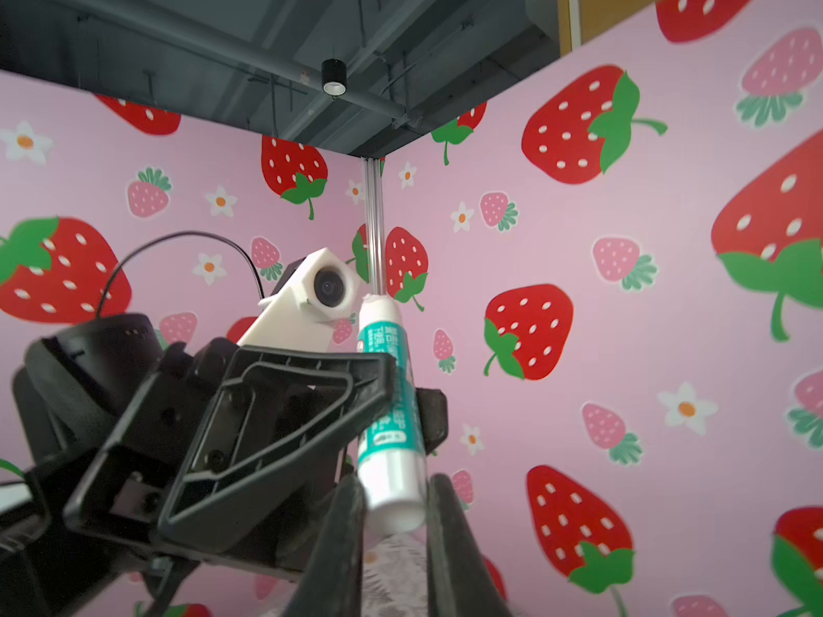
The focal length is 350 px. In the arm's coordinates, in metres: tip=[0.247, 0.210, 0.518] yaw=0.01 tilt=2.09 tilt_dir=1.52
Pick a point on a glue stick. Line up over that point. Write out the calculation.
Glue stick: pixel (390, 443)
Spot straight below the gripper: (395, 499)
Offset right in the image ≈ 0.000 m
Offset up in the image ≈ -0.005 m (as if seen from straight overhead; perspective puts the point's pixel above the landing spot)
Image right, in the arm's axes = (cos(yaw), sin(yaw)) = (cos(0.01), sin(0.01)) = (1.000, 0.010)
Image up, in the arm's axes = (-sin(yaw), cos(yaw)) = (-0.010, 1.000)
Move = offset right × image right + offset up × image up = 0.000 × (1.000, 0.010) + (-0.005) × (-0.010, 1.000) = (0.000, -0.005) m
New position = tip + move = (0.247, 0.210) + (0.000, -0.005) = (0.247, 0.205) m
Length of the move = √(0.000² + (-0.005)²) = 0.005 m
Already lined up (within 0.02 m)? 0.005 < 0.02, so yes
